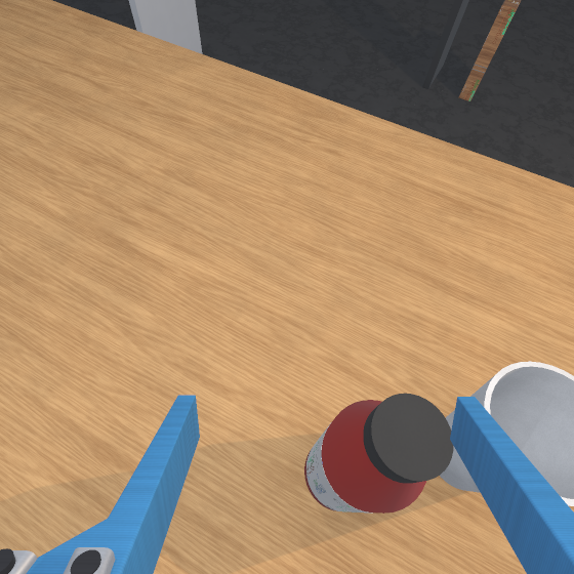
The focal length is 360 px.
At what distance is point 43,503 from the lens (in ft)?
0.813

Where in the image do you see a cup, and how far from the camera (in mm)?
(530, 422), 238 mm

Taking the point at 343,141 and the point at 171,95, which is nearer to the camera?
the point at 343,141

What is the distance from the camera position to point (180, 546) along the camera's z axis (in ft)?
0.785

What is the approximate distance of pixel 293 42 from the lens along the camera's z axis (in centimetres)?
222.6

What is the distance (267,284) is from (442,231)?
0.204 metres

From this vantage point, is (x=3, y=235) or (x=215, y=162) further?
(x=215, y=162)

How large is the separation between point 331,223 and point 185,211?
16.0cm

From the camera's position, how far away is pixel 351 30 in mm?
2348

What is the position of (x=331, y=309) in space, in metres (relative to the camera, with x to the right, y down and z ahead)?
(0.042, 0.021, 0.339)

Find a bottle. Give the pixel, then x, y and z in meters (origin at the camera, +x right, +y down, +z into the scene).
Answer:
(391,445), at (0.037, 0.057, 0.129)

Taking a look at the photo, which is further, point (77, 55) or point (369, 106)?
point (369, 106)

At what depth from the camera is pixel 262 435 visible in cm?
27.8

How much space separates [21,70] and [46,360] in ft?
1.521

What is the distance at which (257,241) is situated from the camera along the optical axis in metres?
0.376

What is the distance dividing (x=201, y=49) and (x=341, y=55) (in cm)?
82.6

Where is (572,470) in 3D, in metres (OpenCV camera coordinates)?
(0.161, 0.104, 0.204)

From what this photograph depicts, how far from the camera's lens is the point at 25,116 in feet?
1.516

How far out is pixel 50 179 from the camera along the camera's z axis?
40.6 centimetres
